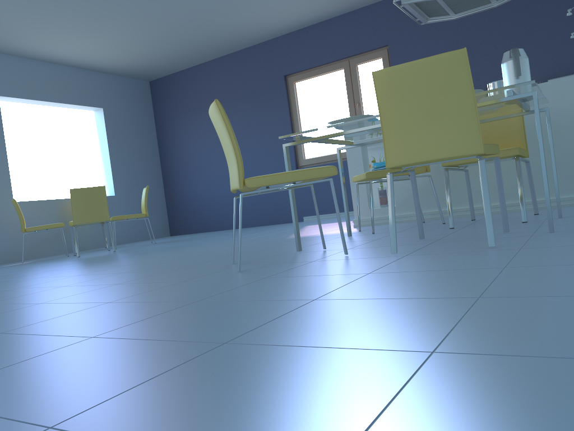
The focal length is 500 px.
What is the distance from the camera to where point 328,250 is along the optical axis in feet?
7.93

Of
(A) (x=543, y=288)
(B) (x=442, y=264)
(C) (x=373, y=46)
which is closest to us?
(A) (x=543, y=288)

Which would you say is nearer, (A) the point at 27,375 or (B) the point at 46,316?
(A) the point at 27,375

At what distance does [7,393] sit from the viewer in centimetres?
79

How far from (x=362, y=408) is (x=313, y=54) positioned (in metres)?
6.29

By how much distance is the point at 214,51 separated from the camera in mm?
6917

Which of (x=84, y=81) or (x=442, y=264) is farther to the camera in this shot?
(x=84, y=81)

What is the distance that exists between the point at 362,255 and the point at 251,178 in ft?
1.80

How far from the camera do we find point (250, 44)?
6.81m

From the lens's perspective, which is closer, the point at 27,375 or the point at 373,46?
the point at 27,375

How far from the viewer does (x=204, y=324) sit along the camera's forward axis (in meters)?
1.12

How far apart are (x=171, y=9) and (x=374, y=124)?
393cm

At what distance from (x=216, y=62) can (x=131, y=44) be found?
1369 mm

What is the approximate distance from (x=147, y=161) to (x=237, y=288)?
6.59 metres

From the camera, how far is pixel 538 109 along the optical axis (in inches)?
75.7

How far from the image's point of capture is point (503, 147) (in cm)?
286

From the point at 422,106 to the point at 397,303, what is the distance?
0.99 m

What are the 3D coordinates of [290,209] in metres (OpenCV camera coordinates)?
(0.04, -0.09, 6.79)

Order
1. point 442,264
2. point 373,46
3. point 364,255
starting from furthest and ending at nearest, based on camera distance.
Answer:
1. point 373,46
2. point 364,255
3. point 442,264

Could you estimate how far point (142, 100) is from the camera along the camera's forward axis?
7808 millimetres

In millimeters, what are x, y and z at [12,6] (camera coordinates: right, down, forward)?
(-2657, -2022, 4814)

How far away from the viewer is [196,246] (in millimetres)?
4262

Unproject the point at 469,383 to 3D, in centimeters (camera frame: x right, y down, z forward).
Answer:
(22, 20, 60)
